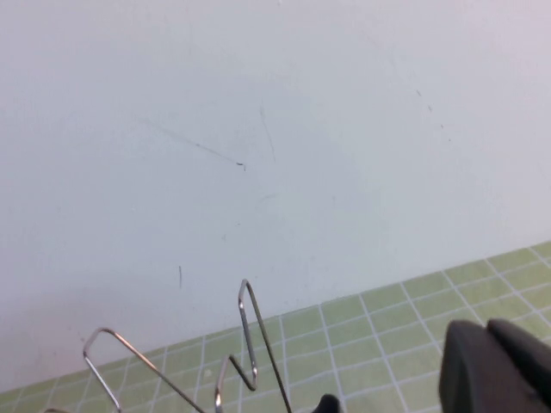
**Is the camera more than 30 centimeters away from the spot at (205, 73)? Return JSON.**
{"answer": true}

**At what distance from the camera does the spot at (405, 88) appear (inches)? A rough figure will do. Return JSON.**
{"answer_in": 21}

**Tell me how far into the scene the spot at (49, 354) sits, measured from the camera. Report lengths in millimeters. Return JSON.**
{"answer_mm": 681}

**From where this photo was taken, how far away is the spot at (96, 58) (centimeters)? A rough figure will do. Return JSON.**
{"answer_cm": 53}

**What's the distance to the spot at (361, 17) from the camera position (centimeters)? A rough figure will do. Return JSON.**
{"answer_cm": 50}

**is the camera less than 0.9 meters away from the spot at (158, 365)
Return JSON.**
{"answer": true}

